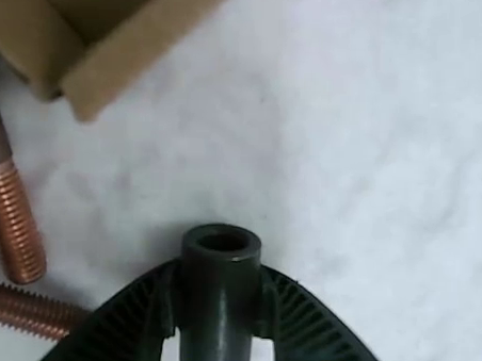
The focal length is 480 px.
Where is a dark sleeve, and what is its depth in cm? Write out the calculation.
Pixel: (219, 304)
Edges: (182, 302), (259, 304)
Apparent size = √((259 − 182)² + (304 − 302)²) = 77 px
Physical size ≈ 1.8 cm
Depth = focal length × physical size ÷ apparent size = 480 × 1.8 ÷ 77 = 11.2 cm
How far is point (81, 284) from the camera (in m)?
0.120
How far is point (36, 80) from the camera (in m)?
0.070
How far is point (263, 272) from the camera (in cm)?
11.8
